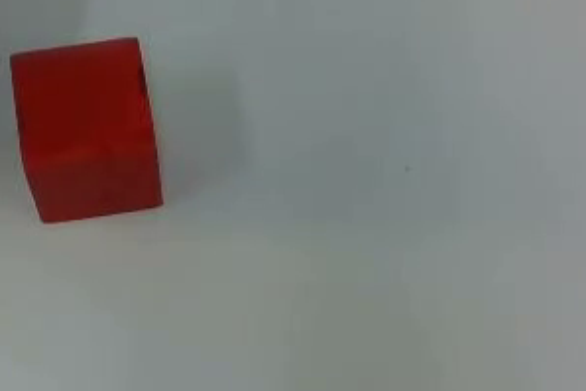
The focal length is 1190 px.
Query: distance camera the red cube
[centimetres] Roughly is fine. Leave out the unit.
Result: 44
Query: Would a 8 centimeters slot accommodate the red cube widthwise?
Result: Yes
